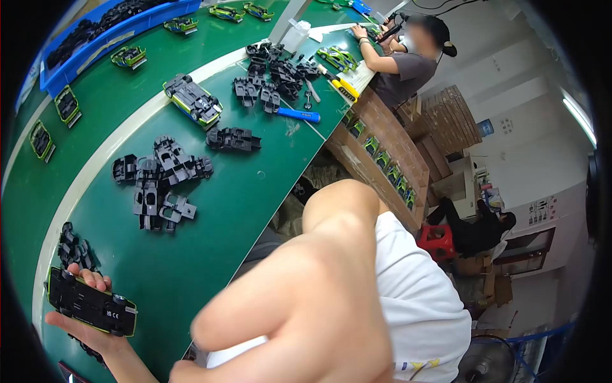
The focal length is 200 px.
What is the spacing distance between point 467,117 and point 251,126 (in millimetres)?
2252

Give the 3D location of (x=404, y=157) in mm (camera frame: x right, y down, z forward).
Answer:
(524, -209, 876)

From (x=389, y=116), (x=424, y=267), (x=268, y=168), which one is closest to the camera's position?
(x=424, y=267)

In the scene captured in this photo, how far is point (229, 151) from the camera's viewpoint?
331 mm

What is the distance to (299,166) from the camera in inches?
15.70

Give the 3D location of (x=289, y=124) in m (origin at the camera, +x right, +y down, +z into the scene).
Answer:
(-0.023, -0.164, 0.411)

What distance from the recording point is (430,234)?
1.973 metres

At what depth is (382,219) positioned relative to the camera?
9.44 inches

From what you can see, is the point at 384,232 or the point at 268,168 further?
the point at 268,168

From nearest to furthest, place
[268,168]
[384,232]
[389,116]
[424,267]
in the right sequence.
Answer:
[424,267] → [384,232] → [268,168] → [389,116]

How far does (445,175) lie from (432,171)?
0.193 meters

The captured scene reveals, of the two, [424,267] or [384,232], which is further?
[384,232]

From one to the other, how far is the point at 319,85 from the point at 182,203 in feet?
1.555

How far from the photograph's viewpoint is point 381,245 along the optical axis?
217 mm

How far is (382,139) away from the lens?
82.7cm

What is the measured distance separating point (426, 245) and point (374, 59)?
1.842 metres

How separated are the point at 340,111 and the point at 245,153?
0.319m

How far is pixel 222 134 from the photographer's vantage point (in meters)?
0.306

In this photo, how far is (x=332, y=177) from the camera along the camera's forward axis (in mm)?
782

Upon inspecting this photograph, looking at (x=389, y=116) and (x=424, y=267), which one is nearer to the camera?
(x=424, y=267)

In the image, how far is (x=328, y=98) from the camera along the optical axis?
19.66 inches

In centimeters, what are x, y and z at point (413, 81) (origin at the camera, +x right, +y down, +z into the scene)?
(56.8, -59.0, 73.3)

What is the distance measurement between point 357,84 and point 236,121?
0.487 m
